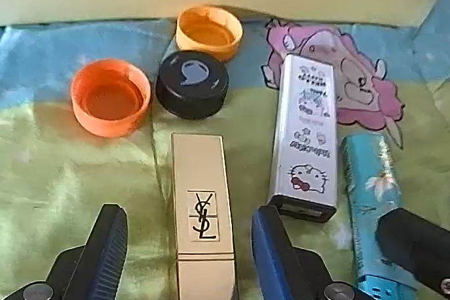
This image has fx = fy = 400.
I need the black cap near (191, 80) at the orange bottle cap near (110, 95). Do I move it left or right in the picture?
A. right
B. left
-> B
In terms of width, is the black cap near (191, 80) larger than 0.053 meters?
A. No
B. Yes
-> A
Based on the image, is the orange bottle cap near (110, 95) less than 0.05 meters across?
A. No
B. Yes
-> B
